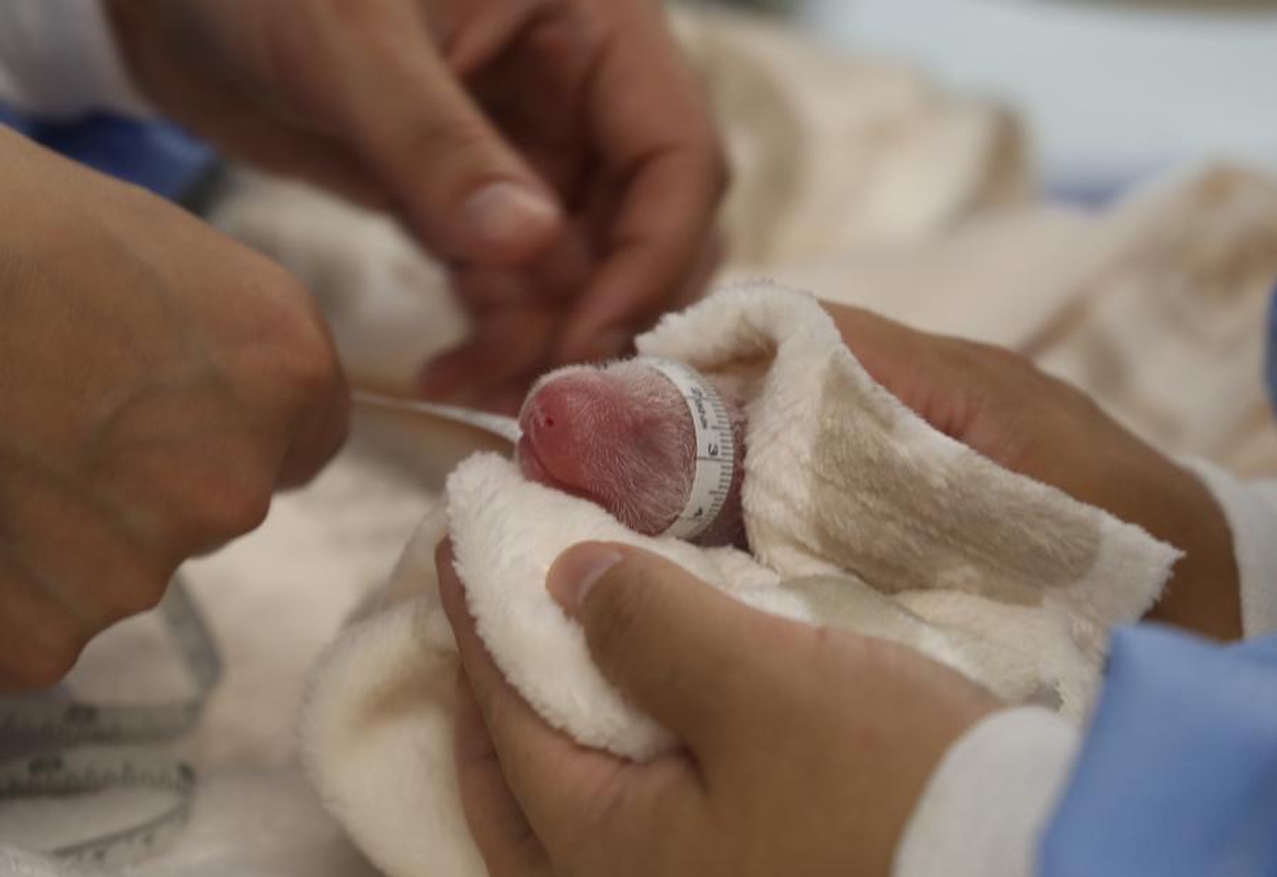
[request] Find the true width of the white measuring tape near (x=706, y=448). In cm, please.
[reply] 0.8 cm.
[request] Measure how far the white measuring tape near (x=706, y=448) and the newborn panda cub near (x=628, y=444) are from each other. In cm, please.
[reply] 1.6 cm.
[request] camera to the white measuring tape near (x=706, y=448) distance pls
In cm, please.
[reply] 40.6 cm.
